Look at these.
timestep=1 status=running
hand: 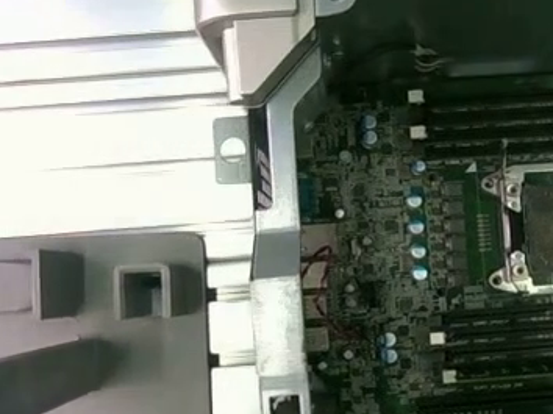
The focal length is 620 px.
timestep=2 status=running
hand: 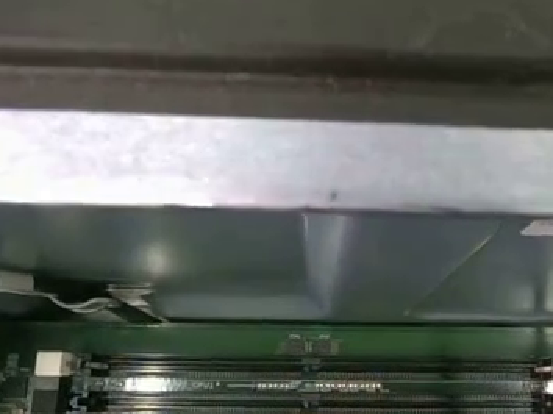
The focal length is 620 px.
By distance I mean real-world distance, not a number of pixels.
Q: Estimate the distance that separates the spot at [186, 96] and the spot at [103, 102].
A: Looks like 6 mm.
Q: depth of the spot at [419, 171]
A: About 44 mm.
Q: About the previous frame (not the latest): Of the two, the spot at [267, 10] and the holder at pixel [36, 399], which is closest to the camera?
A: That's the spot at [267, 10].
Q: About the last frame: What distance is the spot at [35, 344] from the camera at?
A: It's about 195 mm away.
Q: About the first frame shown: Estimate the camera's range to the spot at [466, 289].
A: 344 mm from the camera.
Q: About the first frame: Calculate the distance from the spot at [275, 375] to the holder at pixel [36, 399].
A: Estimated: 147 mm.
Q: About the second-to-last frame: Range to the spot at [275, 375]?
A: I'd estimate 203 mm.
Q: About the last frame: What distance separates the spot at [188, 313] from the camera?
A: It's about 188 mm away.
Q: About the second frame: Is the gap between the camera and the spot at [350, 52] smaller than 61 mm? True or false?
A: True
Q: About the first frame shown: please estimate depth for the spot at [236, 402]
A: It's about 370 mm away.
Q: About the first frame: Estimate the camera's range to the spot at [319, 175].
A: About 361 mm from the camera.
